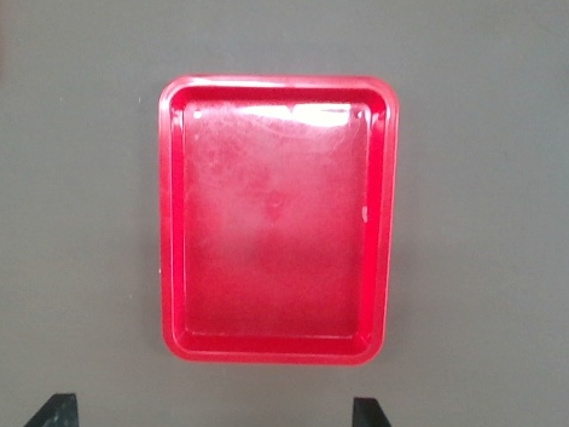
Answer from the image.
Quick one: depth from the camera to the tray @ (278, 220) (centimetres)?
Roughly 56.2cm.
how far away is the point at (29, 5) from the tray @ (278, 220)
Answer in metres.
Roughly 0.378m.
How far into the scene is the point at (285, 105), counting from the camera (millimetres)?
Roughly 546mm.
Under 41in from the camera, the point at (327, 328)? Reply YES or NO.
YES.
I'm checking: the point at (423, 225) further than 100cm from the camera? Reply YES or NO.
NO.
